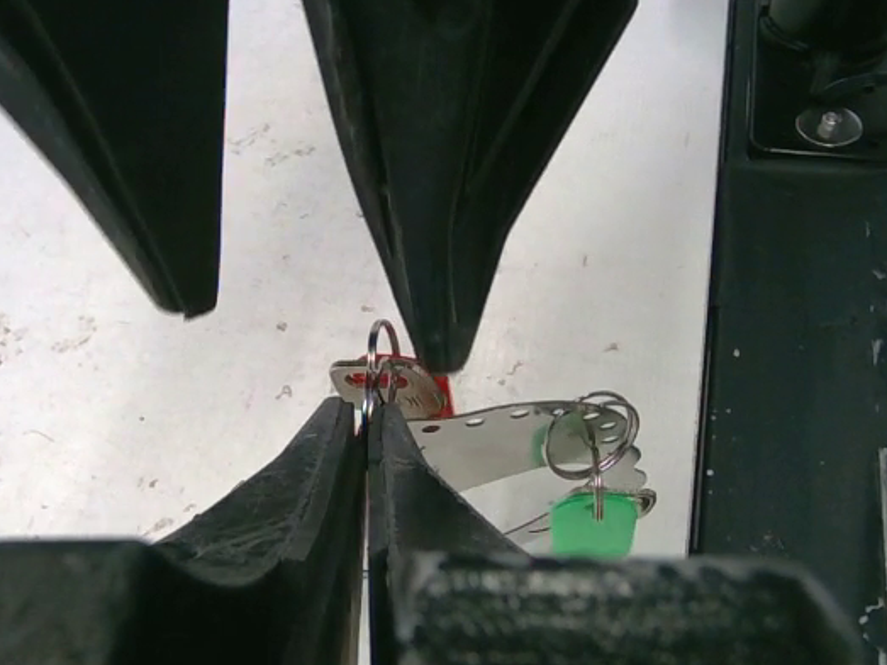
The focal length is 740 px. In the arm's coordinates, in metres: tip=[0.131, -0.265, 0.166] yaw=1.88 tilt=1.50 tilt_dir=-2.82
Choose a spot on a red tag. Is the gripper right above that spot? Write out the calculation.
Red tag: pixel (433, 396)
Where the gripper would land: (439, 613)
Gap right in the image ≈ 0.013 m
Gap up in the image ≈ 0.008 m
Image right, in the arm's axes = (cos(yaw), sin(yaw)) = (cos(1.88), sin(1.88)) = (-0.304, 0.953)
Image up, in the arm's axes = (-sin(yaw), cos(yaw)) = (-0.953, -0.304)
Move = gap right × image right + gap up × image up = 0.013 × (-0.304, 0.953) + 0.008 × (-0.953, -0.304) = (-0.012, 0.010) m
Target = tip + move = (0.131, -0.265) + (-0.012, 0.010) = (0.119, -0.255) m
Length of the move = √((-0.012)² + 0.010²) = 0.016 m
Lined up (within 0.02 m)? 0.016 < 0.02, so yes
